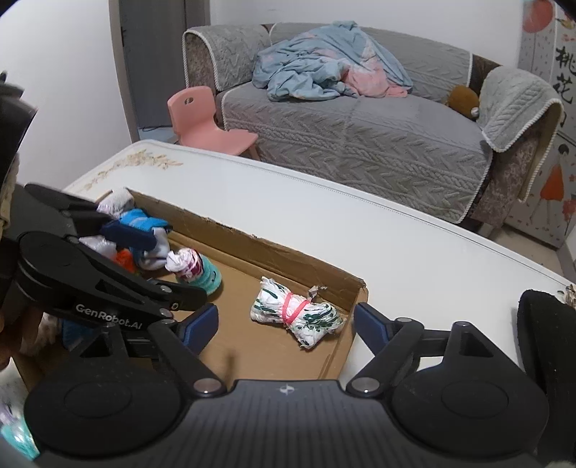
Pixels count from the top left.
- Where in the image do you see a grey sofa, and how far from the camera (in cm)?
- (x=360, y=119), 89.5 centimetres
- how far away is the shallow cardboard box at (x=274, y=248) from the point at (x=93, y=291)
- 15.2 centimetres.
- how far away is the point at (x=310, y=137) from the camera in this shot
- 101.0 centimetres.
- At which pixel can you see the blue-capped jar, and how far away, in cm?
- Can't see any blue-capped jar.
